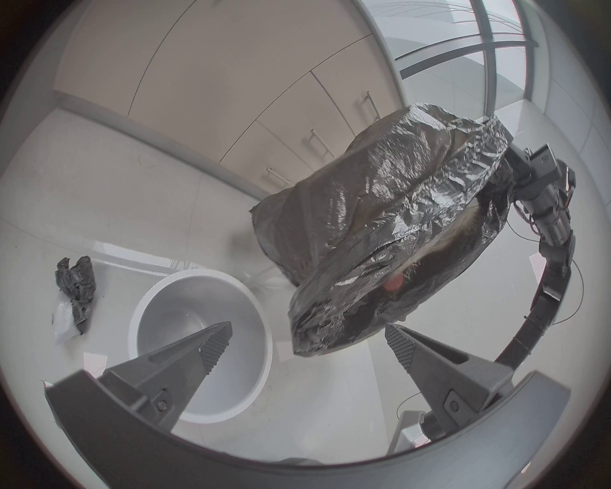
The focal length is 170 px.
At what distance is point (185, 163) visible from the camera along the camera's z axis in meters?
0.540

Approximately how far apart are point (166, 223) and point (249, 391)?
1.646 feet

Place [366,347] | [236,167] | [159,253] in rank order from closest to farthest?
[159,253]
[236,167]
[366,347]

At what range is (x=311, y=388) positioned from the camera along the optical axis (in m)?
0.576

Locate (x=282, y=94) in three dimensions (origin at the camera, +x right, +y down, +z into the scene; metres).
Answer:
(-0.067, -0.447, 0.381)

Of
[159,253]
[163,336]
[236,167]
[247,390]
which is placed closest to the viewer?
[247,390]

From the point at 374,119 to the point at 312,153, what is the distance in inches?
10.74

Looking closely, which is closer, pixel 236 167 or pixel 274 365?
pixel 274 365

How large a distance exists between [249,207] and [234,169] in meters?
0.211

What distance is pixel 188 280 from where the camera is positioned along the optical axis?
0.225 metres

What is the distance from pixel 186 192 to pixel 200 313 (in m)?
0.429

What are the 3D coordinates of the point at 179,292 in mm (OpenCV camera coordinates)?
(-230, 87, 249)

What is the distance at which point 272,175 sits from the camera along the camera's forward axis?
2.174ft

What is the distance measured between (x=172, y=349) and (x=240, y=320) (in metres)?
0.304

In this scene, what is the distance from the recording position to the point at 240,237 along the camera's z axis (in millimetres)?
650

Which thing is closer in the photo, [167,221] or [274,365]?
[167,221]

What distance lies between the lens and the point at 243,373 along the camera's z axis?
0.250 metres

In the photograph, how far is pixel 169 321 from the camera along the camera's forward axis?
0.320m

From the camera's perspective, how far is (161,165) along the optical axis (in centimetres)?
44.7

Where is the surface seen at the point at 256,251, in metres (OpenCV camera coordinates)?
(-0.210, 0.026, 0.689)

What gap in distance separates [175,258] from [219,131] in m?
0.427

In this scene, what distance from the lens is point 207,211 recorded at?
0.563 m

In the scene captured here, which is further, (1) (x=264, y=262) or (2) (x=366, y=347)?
(2) (x=366, y=347)
